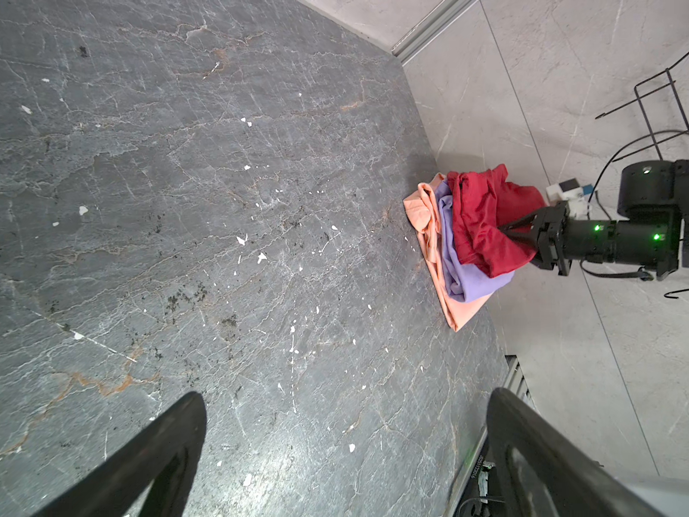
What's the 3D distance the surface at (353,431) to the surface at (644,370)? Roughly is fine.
595 mm
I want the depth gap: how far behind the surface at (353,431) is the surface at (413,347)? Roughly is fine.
108 mm
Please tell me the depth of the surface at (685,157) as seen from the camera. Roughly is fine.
444 mm
